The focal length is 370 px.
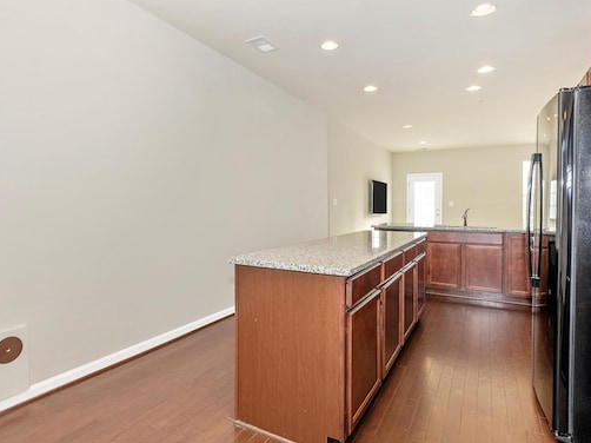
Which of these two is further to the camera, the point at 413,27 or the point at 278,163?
the point at 278,163

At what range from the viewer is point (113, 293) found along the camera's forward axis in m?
2.64

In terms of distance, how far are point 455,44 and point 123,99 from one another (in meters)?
2.95

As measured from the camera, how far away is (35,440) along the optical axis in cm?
180

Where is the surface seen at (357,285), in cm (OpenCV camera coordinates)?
(30, 32, 183)

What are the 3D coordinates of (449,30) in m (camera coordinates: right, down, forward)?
(1.30, -1.63, 3.17)

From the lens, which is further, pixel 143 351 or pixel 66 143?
pixel 143 351

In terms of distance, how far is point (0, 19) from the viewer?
1.96 meters

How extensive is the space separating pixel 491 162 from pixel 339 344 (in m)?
8.98

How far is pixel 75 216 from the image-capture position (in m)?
2.37

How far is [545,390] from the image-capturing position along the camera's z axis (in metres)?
2.09

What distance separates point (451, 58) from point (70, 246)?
150 inches

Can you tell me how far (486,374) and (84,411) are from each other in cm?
262

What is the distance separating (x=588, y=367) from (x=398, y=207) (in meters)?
8.62

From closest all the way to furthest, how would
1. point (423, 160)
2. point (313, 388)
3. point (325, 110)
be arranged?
point (313, 388), point (325, 110), point (423, 160)

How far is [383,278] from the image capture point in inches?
89.8

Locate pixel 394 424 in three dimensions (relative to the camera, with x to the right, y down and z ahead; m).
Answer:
(0.53, 1.10, 2.02)

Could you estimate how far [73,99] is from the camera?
7.64 ft

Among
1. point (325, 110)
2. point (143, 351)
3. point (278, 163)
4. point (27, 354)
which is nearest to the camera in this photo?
point (27, 354)

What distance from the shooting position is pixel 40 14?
2141 mm

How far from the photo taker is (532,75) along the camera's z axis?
14.1 feet

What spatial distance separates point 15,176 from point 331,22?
2.54 meters

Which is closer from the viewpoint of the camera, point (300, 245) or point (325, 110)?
point (300, 245)
